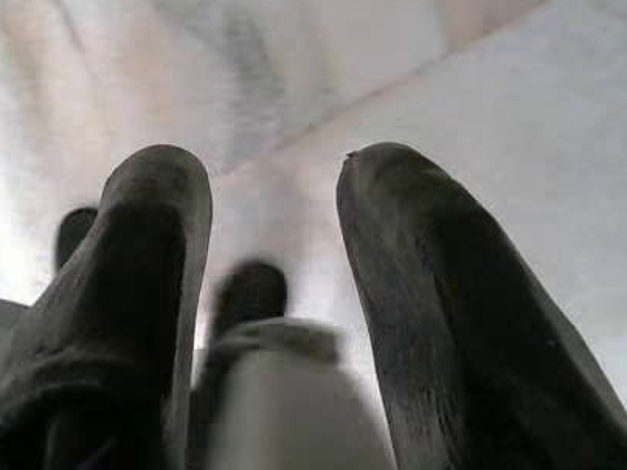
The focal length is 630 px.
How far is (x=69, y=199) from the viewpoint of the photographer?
625mm

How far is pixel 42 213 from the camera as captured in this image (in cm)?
62.6

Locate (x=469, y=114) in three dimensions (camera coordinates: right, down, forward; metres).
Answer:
(0.154, -0.121, 0.644)

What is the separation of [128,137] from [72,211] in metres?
0.10

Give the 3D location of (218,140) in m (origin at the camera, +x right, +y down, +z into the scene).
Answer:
(-0.097, -0.095, 0.626)

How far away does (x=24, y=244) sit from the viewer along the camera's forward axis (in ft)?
2.06

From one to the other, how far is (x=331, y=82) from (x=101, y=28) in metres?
0.23

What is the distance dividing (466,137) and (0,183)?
1.566ft

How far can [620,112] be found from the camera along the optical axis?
65.6 centimetres

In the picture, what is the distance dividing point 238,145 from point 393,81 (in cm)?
16.7

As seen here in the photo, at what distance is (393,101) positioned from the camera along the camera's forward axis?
0.64 m

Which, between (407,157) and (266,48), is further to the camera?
(266,48)

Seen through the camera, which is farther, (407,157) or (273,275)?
(273,275)

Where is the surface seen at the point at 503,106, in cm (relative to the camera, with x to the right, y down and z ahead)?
(18.8, -12.9, 64.6)

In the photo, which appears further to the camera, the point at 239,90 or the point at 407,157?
the point at 239,90

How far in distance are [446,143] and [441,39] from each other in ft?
0.34

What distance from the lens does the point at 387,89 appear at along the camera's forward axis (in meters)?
0.64

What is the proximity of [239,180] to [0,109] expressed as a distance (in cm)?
25.2

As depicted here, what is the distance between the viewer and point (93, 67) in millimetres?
610

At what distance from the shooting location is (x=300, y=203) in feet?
2.09

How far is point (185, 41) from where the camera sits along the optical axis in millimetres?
614
